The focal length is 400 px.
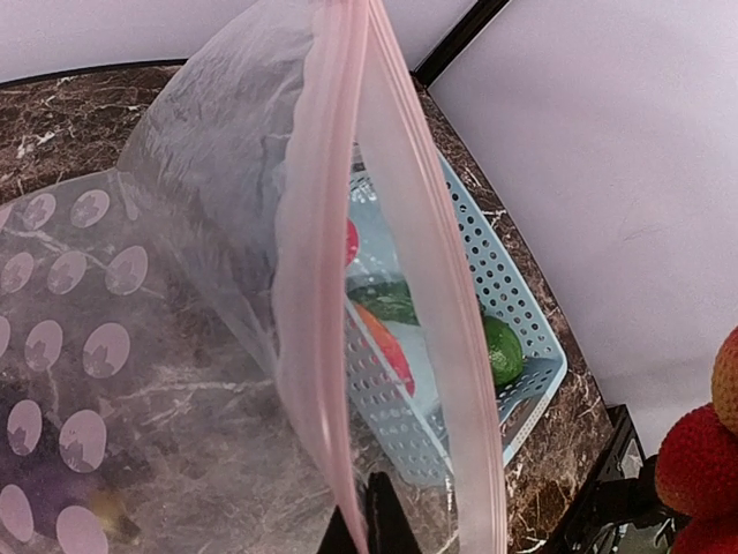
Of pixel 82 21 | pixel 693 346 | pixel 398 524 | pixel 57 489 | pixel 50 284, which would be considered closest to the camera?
pixel 398 524

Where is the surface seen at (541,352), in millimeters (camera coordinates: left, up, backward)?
(-196, -79, -389)

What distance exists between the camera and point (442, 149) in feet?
1.91

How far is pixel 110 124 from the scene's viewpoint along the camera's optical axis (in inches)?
12.38

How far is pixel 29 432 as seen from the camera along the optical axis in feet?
0.63

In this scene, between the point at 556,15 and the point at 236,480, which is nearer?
the point at 236,480

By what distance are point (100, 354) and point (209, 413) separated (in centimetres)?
9.3

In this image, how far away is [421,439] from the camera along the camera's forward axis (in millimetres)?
320

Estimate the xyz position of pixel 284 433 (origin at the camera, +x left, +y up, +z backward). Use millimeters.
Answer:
(58, -121, -291)

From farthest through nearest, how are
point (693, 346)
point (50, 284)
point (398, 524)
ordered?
point (693, 346)
point (50, 284)
point (398, 524)

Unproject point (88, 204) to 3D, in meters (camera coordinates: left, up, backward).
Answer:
(0.247, 0.067, -0.300)

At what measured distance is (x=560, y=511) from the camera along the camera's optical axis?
39.9 cm

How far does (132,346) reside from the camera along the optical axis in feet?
0.87

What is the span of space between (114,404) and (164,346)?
63mm

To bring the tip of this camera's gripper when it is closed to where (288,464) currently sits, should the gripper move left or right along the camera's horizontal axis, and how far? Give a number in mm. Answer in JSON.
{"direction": "left", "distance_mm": 57}

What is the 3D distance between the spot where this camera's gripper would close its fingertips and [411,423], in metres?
0.25

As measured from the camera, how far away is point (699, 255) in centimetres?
43.4

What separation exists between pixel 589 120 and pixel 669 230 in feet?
0.69

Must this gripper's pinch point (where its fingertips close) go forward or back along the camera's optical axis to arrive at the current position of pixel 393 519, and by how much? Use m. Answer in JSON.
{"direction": "back", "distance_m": 0.019}

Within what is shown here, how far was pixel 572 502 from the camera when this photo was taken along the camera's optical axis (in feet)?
1.36

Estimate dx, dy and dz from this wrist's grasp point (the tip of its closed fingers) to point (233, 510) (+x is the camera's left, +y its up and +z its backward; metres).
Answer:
(0.094, -0.115, -0.152)

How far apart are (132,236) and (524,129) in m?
0.60

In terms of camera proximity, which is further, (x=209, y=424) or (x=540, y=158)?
(x=540, y=158)

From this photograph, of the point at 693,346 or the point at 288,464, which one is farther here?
the point at 693,346

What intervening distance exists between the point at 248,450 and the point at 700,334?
64.2 centimetres

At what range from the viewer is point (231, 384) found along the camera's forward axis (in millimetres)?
287

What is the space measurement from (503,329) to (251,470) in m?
0.27
